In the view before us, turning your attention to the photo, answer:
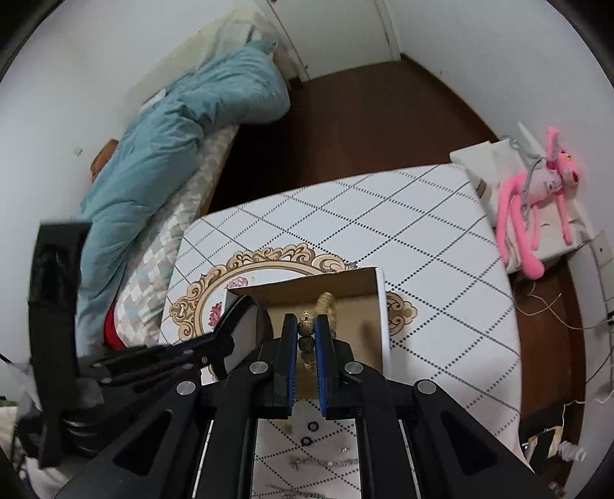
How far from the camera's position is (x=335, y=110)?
1.28m

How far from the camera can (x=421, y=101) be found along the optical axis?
105.9cm

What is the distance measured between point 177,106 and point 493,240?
0.81 meters

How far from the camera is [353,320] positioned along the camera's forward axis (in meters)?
0.27

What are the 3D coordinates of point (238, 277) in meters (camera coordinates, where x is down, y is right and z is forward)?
(0.027, -0.108, 0.370)

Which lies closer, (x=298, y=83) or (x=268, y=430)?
(x=268, y=430)

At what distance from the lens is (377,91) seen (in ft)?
4.08

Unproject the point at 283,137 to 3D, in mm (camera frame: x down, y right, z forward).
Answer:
(-767, -139, 1325)

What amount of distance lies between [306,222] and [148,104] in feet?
7.20

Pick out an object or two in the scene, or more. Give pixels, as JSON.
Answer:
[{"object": "pink plush toy", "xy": [537, 199]}, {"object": "tan beaded bracelet", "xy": [307, 319]}]

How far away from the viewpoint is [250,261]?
0.38 metres

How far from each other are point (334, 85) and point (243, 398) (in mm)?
2009

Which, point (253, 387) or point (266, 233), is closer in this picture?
point (253, 387)

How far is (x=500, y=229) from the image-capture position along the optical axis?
0.45 meters

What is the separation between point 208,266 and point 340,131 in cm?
110.2

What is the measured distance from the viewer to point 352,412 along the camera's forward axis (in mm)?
64

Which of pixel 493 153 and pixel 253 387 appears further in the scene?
pixel 493 153

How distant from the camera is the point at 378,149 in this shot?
100.2 cm
